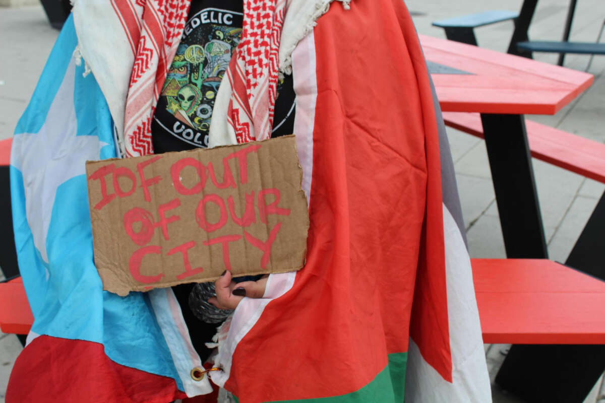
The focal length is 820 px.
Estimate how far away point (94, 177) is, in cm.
140.2
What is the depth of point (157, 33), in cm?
150.5
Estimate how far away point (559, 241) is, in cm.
270.9
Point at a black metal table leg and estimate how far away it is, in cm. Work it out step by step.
Pixel: (515, 185)
Opposite edges: (500, 115), (529, 257)
Apparent size = √((529 − 500)² + (257 − 115)²) = 145 px
Physical size ≈ 42.2 cm
Distance = focal length × physical size ÷ apparent size = 820 × 42.2 ÷ 145 = 238.6 cm
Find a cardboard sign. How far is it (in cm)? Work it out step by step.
Pixel: (198, 215)
Opposite edges: (93, 229), (305, 200)
Apparent size = √((305 − 93)² + (229 − 200)²) = 214 px
Physical size ≈ 36.9 cm
Distance = focal length × physical size ÷ apparent size = 820 × 36.9 ÷ 214 = 141.4 cm
